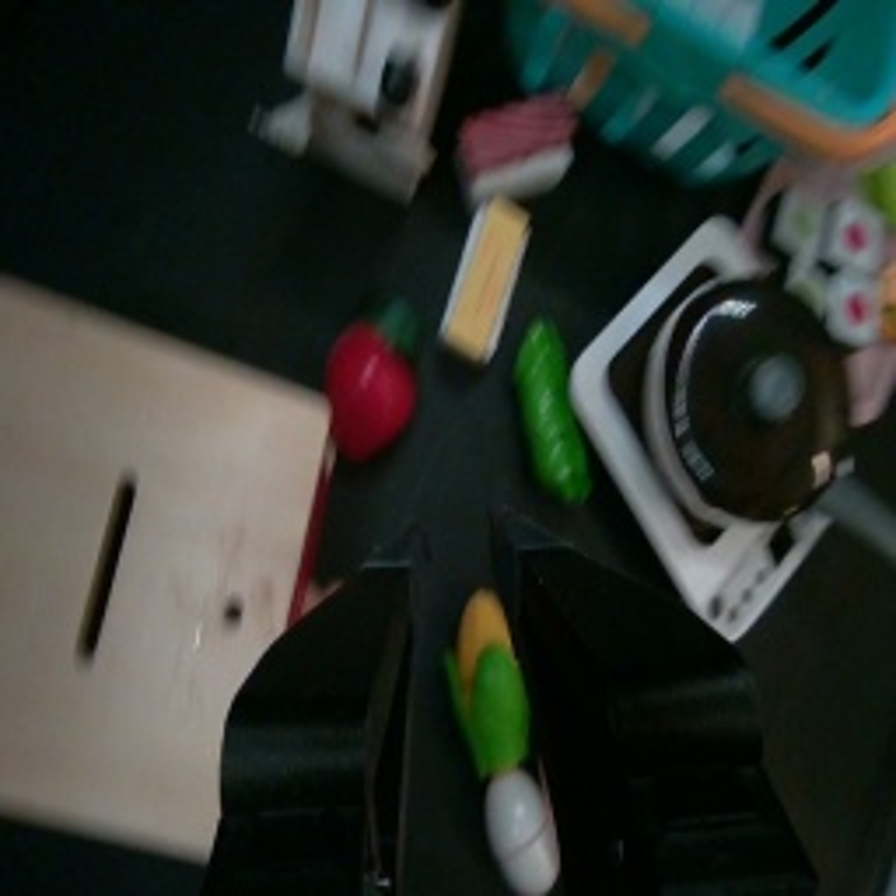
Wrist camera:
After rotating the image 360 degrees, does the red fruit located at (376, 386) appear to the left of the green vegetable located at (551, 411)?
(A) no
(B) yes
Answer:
(B) yes
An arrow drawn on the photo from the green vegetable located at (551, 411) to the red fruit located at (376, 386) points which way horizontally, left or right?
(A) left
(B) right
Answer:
(A) left
